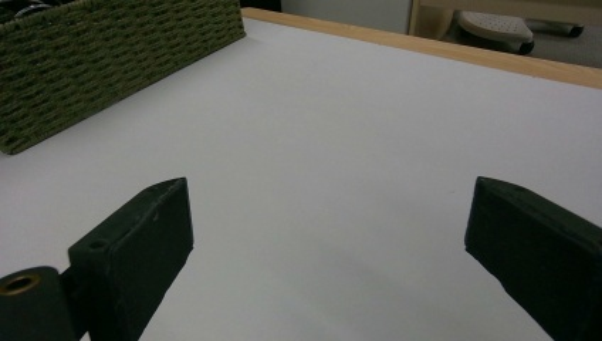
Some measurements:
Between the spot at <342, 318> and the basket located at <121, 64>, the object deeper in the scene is the basket located at <121, 64>.
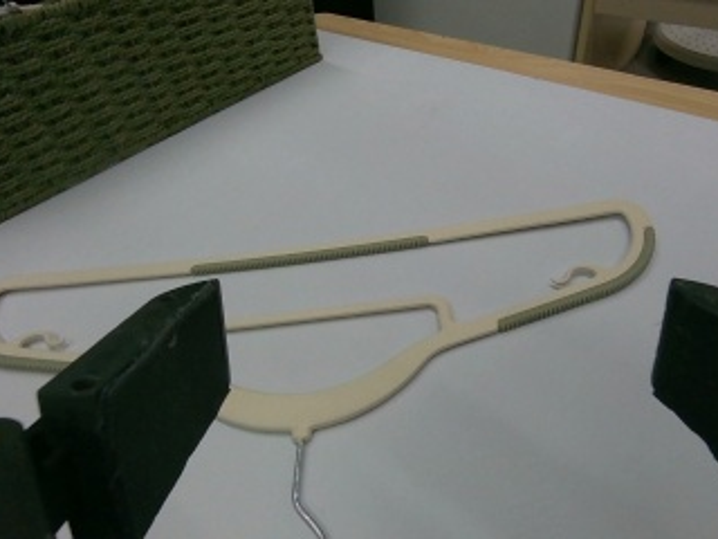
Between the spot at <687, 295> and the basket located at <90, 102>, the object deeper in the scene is the basket located at <90, 102>.
